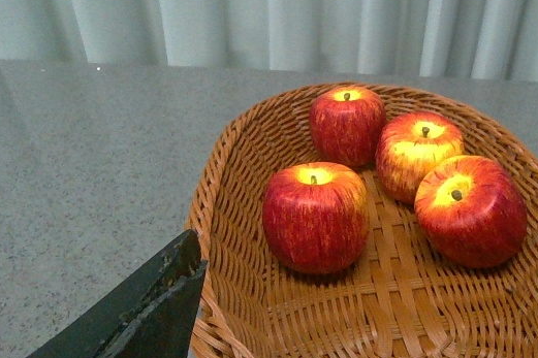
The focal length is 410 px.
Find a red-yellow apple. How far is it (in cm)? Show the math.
Position in the image: (416, 140)
Endpoints: (381, 182), (444, 117)
Span in the image = sqrt((444 - 381)^2 + (182 - 117)^2) = 91 px
Real span ≈ 7.3 cm
Depth = focal length * real span / span in the image = 410 * 7.3 / 91 = 32.9 cm
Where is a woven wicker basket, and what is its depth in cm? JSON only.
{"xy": [409, 319], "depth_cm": 24.6}
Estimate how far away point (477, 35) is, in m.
0.650
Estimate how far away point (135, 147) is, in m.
0.436
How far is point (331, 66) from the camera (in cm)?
69.5
